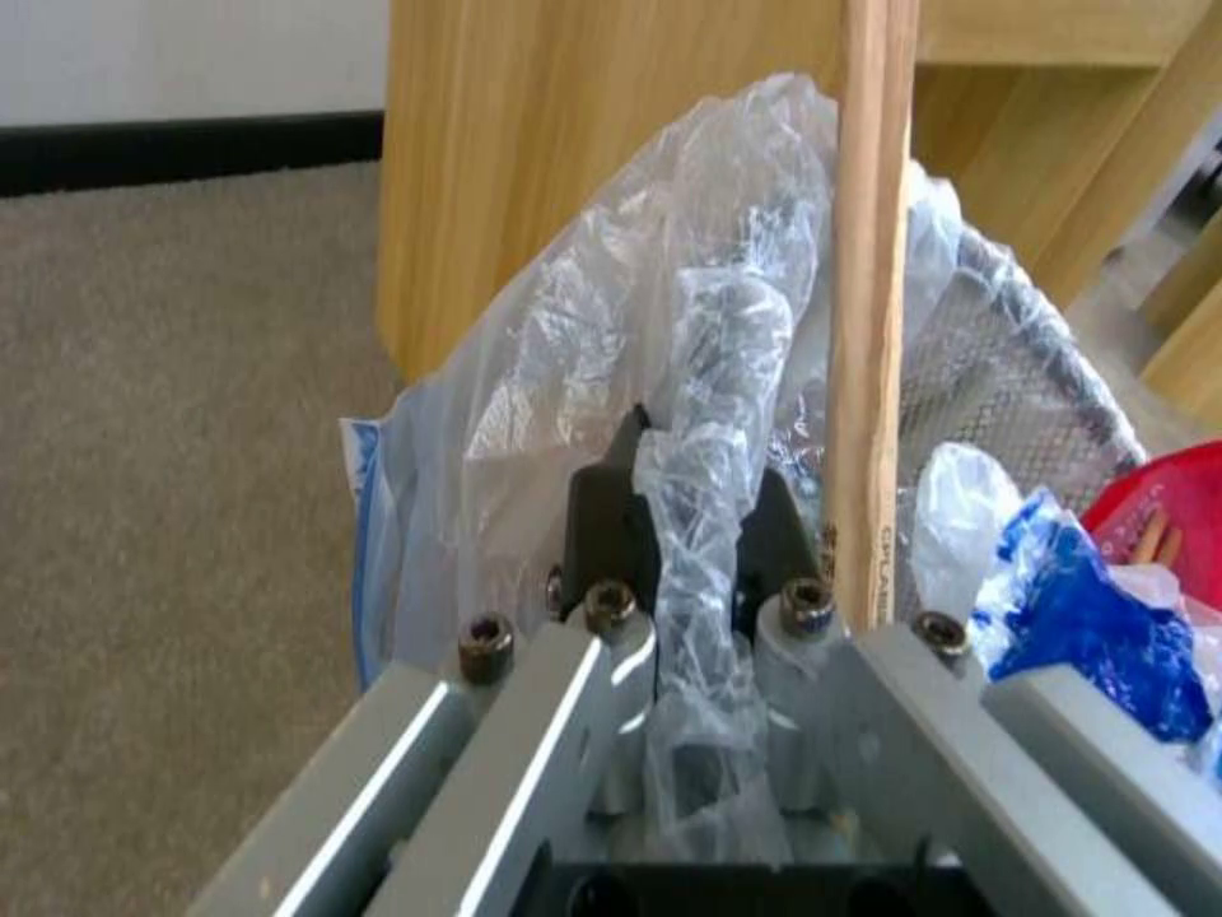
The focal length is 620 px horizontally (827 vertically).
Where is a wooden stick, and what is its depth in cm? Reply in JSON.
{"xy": [854, 371], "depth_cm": 13.0}
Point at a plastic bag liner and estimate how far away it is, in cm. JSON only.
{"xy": [681, 301], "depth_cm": 13.3}
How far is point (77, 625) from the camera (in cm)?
39.4
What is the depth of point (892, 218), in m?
0.125
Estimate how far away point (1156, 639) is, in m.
0.126
